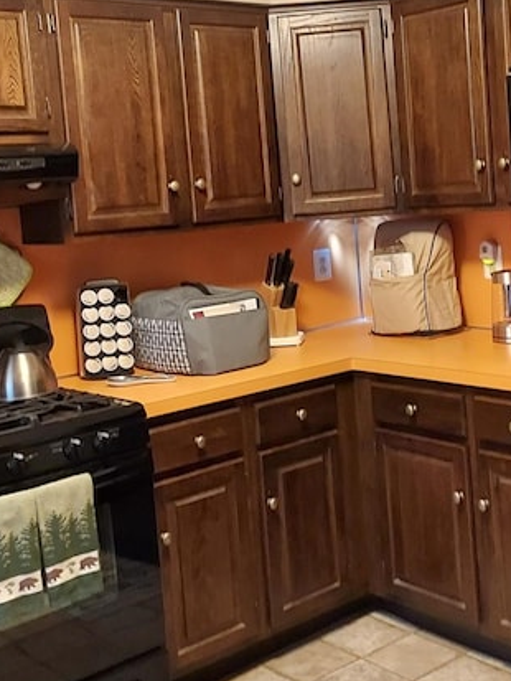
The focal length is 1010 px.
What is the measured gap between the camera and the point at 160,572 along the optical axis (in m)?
2.88

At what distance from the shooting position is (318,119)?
3402 millimetres

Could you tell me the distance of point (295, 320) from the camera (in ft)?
11.9

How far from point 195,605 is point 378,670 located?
1.94 ft

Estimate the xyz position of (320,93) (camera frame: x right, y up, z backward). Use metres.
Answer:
(0.22, 0.85, -3.40)

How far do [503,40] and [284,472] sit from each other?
1.49 meters

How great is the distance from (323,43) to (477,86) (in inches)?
23.3

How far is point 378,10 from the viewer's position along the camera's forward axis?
3363 millimetres

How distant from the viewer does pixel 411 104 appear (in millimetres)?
3330

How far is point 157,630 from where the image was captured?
285 centimetres

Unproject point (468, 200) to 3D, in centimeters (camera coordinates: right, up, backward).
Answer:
(69, 45, -319)

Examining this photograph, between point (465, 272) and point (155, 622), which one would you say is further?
point (465, 272)

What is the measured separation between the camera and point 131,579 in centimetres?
278

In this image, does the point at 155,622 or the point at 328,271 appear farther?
the point at 328,271

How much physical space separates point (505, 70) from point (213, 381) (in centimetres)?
130

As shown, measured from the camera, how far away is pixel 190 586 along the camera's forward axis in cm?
299

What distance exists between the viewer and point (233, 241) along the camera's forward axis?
3.73 meters

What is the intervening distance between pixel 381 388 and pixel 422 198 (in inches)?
26.3

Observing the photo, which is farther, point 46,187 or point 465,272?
point 465,272

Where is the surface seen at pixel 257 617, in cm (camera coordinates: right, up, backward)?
(1, -83, -315)

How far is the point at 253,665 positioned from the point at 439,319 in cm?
127
